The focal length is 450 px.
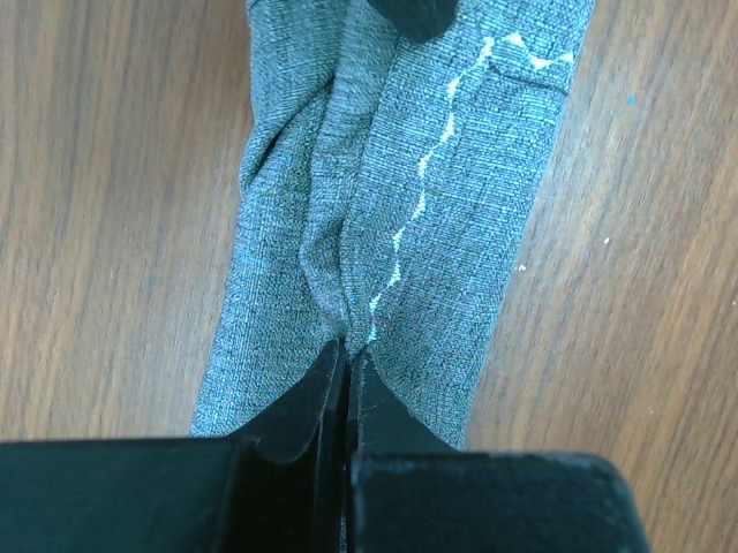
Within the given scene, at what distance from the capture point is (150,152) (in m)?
0.15

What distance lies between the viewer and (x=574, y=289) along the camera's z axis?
156 mm

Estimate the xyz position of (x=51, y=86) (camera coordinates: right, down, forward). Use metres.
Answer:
(-0.109, -0.065, 0.149)

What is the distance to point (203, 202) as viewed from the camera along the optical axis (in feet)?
0.50

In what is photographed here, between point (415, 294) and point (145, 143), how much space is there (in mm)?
104

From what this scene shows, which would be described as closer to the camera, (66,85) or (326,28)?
(326,28)

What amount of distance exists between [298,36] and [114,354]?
0.12 meters

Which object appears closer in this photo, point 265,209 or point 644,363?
point 265,209

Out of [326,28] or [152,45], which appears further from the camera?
[152,45]

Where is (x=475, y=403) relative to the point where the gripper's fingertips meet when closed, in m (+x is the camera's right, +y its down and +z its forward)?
(0.044, 0.020, 0.014)

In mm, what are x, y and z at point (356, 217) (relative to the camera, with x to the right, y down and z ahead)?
(-6, -18, 132)

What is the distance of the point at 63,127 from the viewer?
15.1cm

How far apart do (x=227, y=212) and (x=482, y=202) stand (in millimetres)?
85

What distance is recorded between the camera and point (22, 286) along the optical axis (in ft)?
0.52

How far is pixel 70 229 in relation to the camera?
0.509 feet

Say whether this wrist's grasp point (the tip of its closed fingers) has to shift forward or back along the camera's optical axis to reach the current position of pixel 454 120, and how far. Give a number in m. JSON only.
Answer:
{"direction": "back", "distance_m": 0.020}

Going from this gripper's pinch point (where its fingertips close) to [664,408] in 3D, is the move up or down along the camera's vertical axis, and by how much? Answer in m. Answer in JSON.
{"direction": "down", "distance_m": 0.022}

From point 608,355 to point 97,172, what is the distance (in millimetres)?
189

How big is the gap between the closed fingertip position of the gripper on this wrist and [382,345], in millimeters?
13

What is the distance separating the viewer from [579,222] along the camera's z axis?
0.502 feet

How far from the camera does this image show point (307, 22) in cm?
12.7

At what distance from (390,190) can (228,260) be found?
0.06m

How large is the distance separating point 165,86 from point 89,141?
0.03 metres

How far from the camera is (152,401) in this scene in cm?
16.3

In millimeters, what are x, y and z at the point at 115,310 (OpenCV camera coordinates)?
(-93, 11, 159)
